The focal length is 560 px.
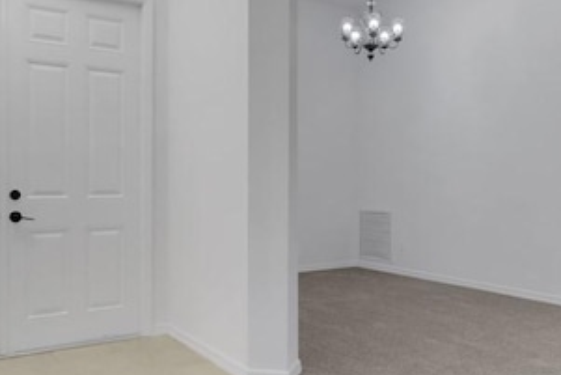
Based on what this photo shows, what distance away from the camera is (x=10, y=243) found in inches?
145

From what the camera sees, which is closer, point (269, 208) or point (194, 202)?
point (269, 208)

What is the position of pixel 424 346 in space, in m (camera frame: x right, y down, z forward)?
(1.00, 1.11, 3.88)

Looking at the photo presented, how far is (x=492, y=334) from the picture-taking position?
13.7ft

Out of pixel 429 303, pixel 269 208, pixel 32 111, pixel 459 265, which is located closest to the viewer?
pixel 269 208

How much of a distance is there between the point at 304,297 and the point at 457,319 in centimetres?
156

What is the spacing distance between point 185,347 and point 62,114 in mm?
1806

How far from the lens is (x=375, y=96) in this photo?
294 inches

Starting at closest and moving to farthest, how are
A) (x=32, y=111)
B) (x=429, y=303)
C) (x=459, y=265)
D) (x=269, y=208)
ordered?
1. (x=269, y=208)
2. (x=32, y=111)
3. (x=429, y=303)
4. (x=459, y=265)

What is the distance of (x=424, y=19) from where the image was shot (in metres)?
6.82

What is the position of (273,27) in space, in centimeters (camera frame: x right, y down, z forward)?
(-4, -89, 315)

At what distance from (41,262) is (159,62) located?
1.64m

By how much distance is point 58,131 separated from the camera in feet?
12.7

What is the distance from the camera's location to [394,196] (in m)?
7.19

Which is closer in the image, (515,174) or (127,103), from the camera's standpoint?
(127,103)

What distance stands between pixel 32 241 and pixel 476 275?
450 centimetres

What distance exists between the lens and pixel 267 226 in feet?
10.4

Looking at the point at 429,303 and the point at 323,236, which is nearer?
the point at 429,303

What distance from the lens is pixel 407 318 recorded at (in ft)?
15.5

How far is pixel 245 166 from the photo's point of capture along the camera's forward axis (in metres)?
3.21

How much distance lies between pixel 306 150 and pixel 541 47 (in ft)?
9.77

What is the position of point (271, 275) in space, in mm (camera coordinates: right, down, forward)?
(-51, 494, 3146)

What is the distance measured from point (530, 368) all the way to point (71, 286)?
3.05 metres
